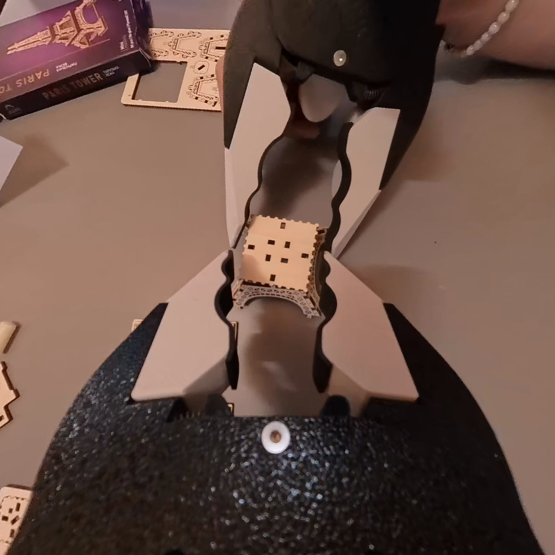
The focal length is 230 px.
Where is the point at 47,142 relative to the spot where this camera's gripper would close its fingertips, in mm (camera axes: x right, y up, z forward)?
(-224, 117, 74)

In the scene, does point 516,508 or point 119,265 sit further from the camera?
point 119,265

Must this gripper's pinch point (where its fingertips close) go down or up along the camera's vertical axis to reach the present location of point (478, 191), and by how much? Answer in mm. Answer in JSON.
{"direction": "up", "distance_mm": 53}

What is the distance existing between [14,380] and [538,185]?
44.0 cm

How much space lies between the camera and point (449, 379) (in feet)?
0.216

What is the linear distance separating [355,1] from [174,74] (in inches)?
8.01

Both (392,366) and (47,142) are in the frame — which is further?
(47,142)

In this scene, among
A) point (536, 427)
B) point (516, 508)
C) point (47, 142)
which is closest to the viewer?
point (516, 508)

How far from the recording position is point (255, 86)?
0.382 ft

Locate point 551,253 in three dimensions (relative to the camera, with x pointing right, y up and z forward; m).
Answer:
(0.199, 0.017, 0.169)

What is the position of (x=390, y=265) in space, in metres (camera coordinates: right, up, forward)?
(0.087, 0.009, 0.179)

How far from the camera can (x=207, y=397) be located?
0.067 m

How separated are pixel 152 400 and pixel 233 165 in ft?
0.398

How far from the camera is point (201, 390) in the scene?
0.212 feet

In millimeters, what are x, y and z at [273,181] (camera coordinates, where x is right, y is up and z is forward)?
(-3, 82, 199)

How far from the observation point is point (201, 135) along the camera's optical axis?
21.4 centimetres

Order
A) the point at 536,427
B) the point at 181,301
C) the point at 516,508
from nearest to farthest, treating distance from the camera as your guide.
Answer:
the point at 516,508 < the point at 181,301 < the point at 536,427

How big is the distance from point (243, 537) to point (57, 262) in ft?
0.835

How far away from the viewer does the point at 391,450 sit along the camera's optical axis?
0.048 metres

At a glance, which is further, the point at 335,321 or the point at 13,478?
the point at 13,478

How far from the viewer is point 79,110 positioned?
0.756ft

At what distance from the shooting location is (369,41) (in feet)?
0.348

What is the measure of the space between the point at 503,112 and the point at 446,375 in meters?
0.248

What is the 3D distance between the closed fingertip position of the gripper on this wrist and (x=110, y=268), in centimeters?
14.9

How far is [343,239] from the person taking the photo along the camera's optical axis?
15.5 cm

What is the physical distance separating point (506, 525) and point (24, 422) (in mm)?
283

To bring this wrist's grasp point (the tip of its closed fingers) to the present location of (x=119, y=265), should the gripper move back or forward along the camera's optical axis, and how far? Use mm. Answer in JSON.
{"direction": "forward", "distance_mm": 45}
